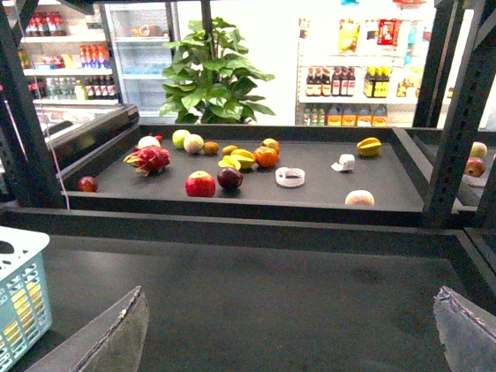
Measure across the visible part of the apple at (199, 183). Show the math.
Actual size ≈ 8.9 cm
Edges: (185, 183), (214, 183)
Size in the image = 214 - 185 = 29 px
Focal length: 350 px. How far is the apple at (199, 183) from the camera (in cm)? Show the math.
Depth = focal length × actual size / size in the image = 350 × 8.9 / 29 = 107.4 cm
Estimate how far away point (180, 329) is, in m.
0.668
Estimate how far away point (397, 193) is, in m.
1.120
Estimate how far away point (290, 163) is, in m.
1.342
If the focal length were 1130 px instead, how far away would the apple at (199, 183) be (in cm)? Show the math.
Depth = focal length × actual size / size in the image = 1130 × 8.9 / 29 = 346.8 cm
